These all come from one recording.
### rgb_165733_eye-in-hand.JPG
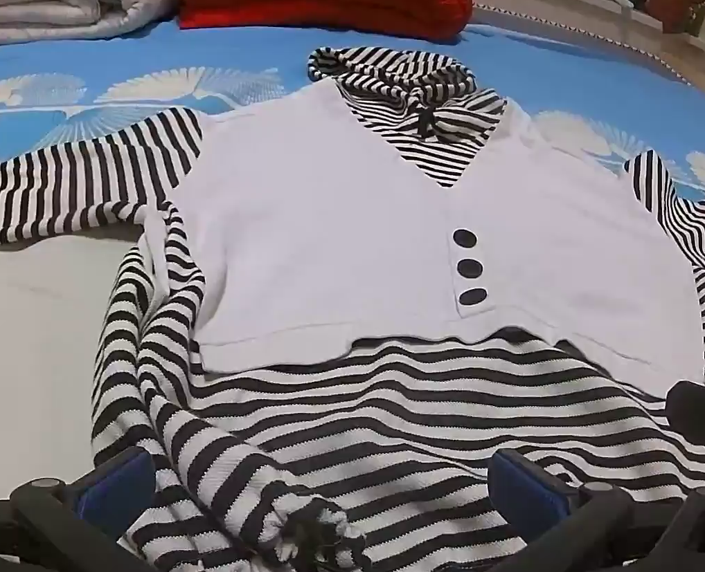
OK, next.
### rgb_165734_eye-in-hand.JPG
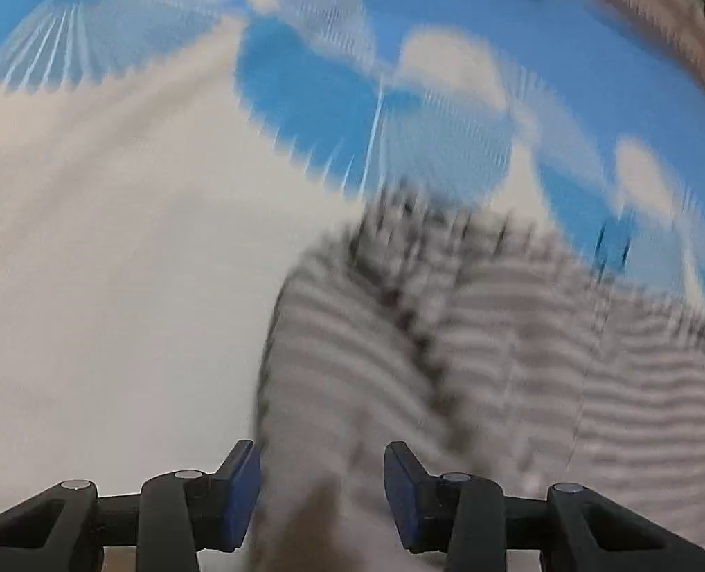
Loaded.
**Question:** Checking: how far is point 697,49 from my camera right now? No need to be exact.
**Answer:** 122 cm

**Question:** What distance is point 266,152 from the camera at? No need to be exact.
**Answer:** 34 cm

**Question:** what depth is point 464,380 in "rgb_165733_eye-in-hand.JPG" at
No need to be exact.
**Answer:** 30 cm

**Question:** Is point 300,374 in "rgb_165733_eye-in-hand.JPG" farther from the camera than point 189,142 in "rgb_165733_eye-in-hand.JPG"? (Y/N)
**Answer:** N

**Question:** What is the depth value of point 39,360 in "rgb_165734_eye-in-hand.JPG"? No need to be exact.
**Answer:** 22 cm

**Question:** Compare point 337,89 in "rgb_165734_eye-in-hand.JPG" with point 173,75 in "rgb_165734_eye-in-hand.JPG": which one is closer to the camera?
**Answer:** point 173,75 in "rgb_165734_eye-in-hand.JPG"

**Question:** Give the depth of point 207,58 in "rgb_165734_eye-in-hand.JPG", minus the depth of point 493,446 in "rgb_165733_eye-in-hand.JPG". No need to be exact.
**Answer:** 9 cm

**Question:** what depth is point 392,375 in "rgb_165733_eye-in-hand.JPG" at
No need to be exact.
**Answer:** 29 cm

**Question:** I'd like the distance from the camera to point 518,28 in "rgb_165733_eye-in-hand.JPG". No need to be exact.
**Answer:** 117 cm

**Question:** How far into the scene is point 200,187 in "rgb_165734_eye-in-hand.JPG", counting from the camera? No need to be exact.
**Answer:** 30 cm

